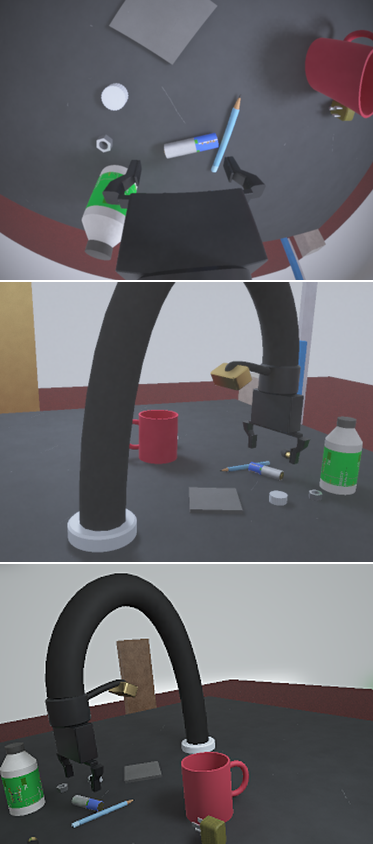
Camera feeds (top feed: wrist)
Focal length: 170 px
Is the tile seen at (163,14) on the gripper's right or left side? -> left
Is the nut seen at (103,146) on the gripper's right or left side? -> left
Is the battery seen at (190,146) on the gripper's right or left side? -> right
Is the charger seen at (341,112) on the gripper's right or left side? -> right
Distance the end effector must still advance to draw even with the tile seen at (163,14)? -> around 0.041 m
